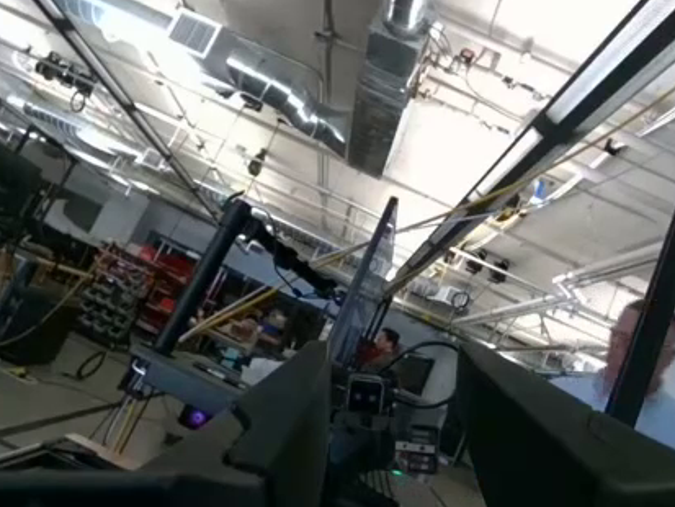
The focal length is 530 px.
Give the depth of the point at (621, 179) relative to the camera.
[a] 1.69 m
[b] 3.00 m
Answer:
b
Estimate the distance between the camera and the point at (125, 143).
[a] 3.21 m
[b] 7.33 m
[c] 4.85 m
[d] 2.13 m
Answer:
c
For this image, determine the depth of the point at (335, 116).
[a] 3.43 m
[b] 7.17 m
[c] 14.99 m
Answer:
a
